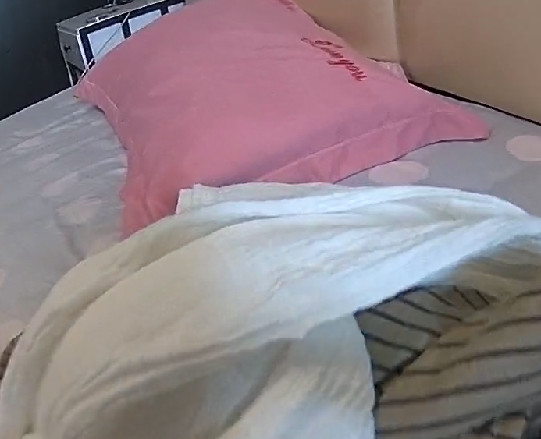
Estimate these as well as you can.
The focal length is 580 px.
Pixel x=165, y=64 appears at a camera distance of 940mm.
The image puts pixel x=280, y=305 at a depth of 247mm.
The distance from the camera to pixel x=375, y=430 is 243mm.
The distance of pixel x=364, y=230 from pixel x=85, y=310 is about 138mm.
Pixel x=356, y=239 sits 264mm from the camera.
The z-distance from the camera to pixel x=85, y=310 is 273mm.
